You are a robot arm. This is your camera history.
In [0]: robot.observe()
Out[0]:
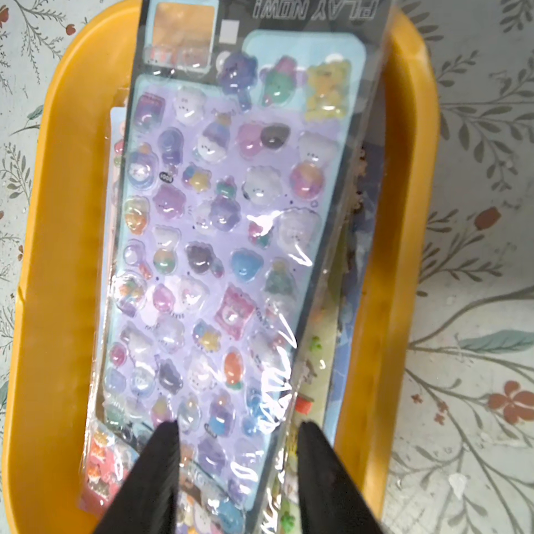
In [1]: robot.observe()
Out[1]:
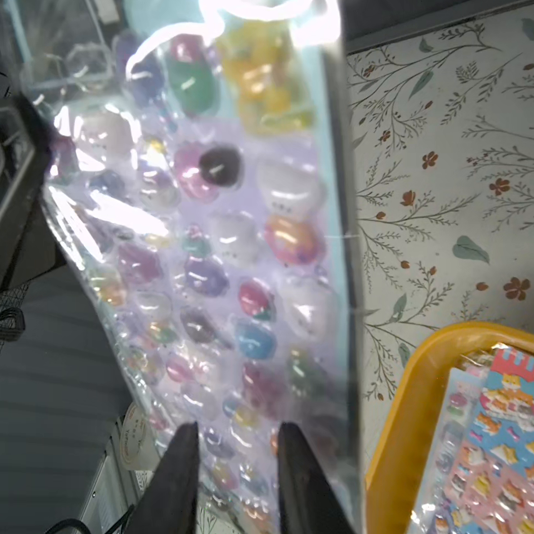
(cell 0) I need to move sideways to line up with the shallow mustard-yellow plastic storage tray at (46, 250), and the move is 9.3 cm left.
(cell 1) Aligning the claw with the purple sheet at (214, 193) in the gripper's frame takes 0.6 cm left and 6.1 cm up.
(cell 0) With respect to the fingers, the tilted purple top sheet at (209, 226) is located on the left.
